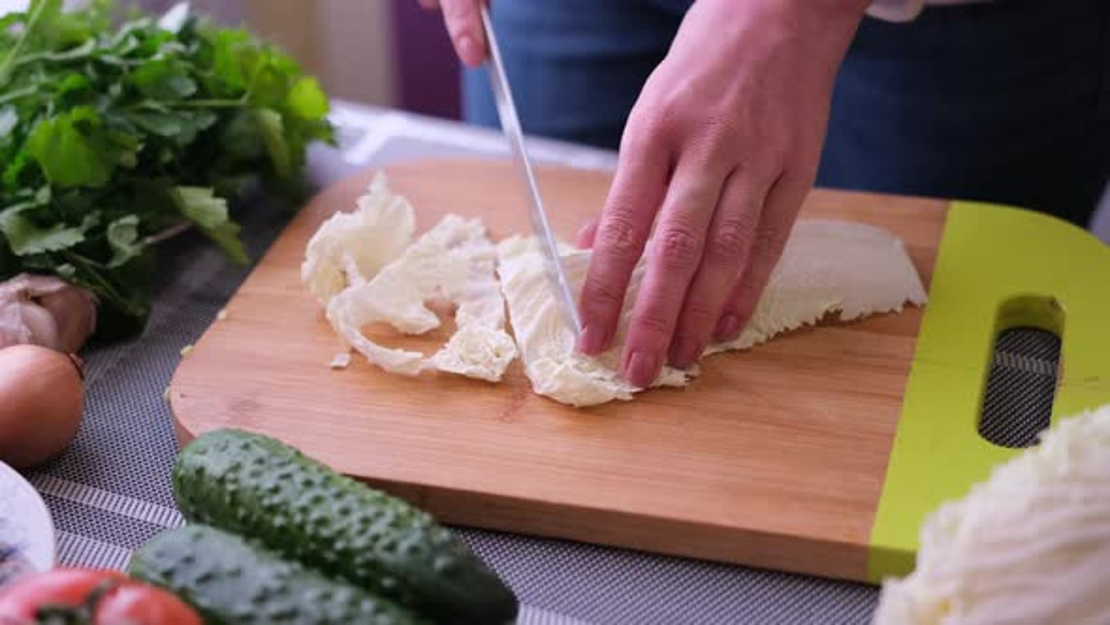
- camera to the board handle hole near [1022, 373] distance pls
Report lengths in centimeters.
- 70.2 cm
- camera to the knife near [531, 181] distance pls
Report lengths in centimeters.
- 72.6 cm
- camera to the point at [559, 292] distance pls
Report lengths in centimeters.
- 70.7 cm
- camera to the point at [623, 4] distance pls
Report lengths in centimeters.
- 86.8 cm
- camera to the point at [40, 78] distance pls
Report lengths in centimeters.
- 75.8 cm
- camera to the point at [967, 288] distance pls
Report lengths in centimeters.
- 73.0 cm
